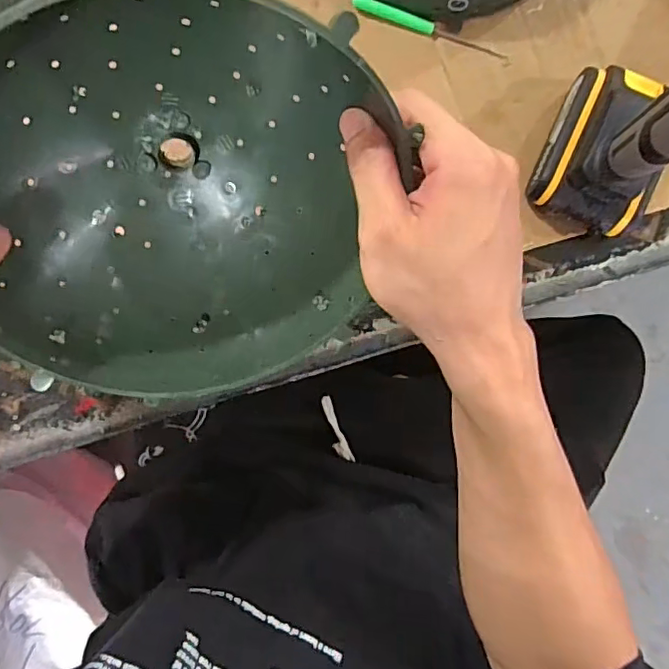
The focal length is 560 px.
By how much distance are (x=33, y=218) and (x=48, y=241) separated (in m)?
0.015

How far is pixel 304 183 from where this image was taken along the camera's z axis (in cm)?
32.5

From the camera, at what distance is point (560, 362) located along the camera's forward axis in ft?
2.396

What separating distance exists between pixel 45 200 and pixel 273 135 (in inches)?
5.21

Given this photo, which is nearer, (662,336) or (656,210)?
(656,210)

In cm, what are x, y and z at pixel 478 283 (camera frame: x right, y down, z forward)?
(6.2, -2.3, 24.7)

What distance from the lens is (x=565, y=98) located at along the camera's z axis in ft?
1.371

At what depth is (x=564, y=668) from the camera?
0.320 meters

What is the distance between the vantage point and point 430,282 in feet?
0.811

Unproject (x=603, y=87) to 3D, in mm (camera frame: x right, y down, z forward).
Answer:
(184, -170, 388)

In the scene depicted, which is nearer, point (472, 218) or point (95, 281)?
point (472, 218)

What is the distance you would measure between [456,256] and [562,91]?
0.850 ft

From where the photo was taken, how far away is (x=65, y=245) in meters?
0.312

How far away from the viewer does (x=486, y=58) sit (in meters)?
0.419

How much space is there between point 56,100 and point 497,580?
0.350 metres

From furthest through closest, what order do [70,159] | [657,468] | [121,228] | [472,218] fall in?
[657,468]
[121,228]
[70,159]
[472,218]

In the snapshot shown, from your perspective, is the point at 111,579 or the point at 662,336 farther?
the point at 662,336

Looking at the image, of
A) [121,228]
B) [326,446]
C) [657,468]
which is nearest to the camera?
[121,228]

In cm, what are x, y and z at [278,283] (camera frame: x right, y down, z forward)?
(-3.5, -3.2, 34.1)

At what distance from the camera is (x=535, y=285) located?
1.384ft

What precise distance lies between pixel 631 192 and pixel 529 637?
10.97 inches

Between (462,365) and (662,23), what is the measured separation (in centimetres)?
34.7

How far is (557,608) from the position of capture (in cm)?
30.9
